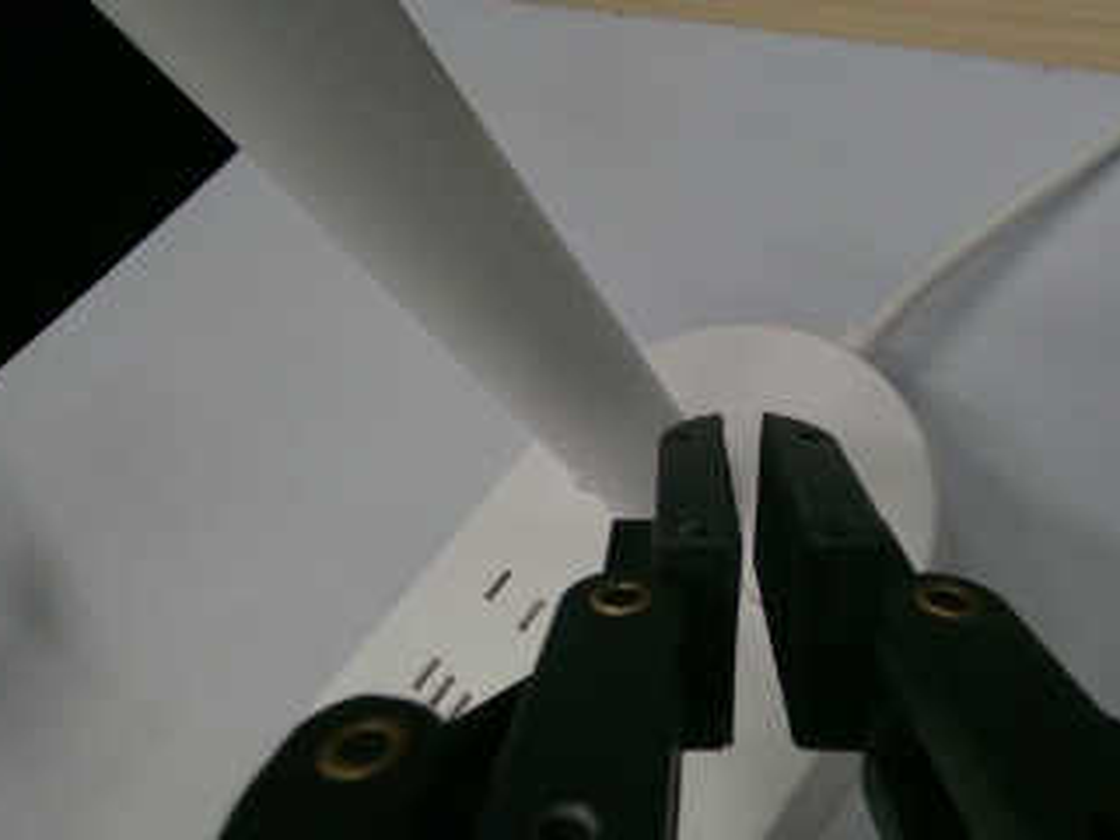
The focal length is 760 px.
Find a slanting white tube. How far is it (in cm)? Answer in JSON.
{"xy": [316, 78], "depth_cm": 7.2}
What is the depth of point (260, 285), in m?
0.350
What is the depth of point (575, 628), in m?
0.064
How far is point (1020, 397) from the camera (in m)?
0.178
